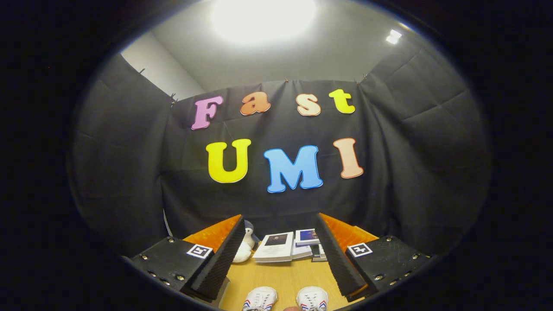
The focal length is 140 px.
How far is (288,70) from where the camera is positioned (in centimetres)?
171.1

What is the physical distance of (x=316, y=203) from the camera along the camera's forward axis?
839 millimetres

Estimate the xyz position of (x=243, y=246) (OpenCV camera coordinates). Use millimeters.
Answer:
(-166, 448, 518)

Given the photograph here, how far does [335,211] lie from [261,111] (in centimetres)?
94.2

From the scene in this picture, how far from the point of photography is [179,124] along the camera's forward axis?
0.963 m

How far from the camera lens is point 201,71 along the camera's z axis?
1.535 meters

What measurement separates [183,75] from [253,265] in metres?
2.559

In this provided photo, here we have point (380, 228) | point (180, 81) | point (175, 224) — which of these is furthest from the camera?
point (180, 81)

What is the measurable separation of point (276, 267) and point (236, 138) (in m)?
0.902

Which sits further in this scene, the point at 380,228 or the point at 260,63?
the point at 260,63

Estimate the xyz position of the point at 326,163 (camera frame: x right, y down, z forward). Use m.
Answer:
(0.300, 0.022, 0.880)

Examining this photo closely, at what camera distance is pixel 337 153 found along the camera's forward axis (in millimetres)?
885

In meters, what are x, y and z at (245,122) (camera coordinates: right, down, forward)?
(-0.250, -0.311, 0.956)

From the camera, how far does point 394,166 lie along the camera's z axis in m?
0.676

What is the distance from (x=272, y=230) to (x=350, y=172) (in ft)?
2.214

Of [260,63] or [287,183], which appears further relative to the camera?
[260,63]

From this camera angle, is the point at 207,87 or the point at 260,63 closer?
the point at 260,63

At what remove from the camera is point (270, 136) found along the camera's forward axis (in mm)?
927

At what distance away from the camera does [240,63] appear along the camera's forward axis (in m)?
1.530

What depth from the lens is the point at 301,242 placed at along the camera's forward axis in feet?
1.782

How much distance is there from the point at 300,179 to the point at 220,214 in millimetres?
605

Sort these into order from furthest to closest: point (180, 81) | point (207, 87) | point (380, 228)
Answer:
point (207, 87) > point (180, 81) > point (380, 228)

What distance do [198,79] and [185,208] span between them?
7.366 ft
